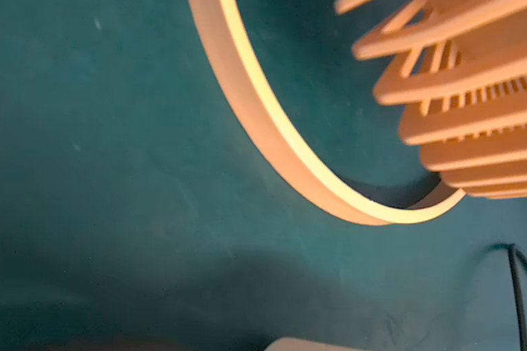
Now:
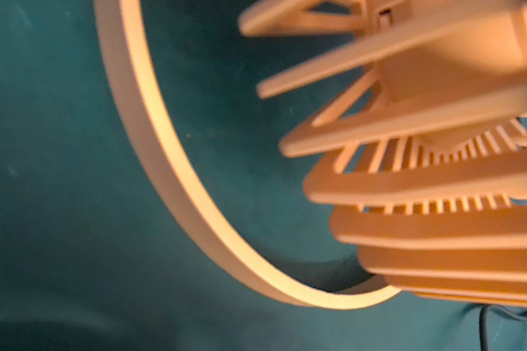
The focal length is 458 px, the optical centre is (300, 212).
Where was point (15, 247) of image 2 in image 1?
[95, 91]
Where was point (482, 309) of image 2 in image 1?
[514, 270]
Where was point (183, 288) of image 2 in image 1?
[233, 171]
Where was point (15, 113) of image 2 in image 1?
out of view
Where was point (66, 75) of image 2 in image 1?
out of view
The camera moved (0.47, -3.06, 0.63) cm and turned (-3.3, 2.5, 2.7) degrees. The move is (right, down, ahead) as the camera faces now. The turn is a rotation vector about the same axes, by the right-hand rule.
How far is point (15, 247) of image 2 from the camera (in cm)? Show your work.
Match in image 1: (95, 91)
Lens distortion: small, but non-square pixels can throw off triangulation
Depth ≈ 8.0 cm
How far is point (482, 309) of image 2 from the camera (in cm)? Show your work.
Match in image 1: (514, 270)
Lens distortion: small, but non-square pixels can throw off triangulation
Depth ≈ 20.5 cm
